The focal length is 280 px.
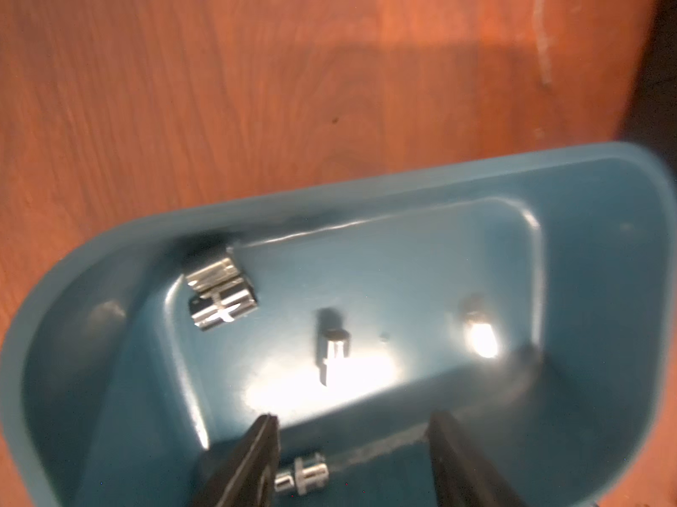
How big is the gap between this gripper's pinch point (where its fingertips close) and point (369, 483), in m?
0.097

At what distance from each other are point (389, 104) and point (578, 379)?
18.6 cm

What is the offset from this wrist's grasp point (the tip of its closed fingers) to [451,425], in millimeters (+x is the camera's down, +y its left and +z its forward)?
(-5, -26, -14)

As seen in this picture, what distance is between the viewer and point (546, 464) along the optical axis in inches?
5.78

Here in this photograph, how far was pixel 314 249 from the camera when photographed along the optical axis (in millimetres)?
150

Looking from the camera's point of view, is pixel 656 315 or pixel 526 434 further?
pixel 526 434

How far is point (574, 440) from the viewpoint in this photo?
15.0 cm

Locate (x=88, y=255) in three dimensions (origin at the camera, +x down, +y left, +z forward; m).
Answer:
(0.001, 0.062, 0.075)

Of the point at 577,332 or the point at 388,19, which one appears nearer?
the point at 388,19

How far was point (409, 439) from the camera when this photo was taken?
0.578 feet

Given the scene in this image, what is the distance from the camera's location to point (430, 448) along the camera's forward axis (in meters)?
0.090

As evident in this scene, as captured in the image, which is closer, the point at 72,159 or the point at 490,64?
the point at 72,159

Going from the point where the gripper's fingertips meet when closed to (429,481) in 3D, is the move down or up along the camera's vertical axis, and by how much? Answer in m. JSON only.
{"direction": "down", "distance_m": 0.068}

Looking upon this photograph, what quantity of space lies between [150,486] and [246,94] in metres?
0.163

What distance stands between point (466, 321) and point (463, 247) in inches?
1.76

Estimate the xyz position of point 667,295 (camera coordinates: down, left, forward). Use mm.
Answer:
(17, -149, 117)

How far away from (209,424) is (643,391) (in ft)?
0.735

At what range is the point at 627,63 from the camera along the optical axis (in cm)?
16.5

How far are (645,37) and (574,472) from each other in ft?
0.802

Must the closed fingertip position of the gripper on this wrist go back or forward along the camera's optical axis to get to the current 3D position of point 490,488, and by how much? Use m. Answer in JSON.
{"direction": "back", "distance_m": 0.036}

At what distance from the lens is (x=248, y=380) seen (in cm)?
15.5

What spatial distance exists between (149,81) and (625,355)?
0.257 meters

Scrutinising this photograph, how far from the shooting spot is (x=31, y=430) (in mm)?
82

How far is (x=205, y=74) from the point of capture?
12.9 cm

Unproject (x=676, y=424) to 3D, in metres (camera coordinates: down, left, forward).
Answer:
(0.152, -0.323, 0.245)
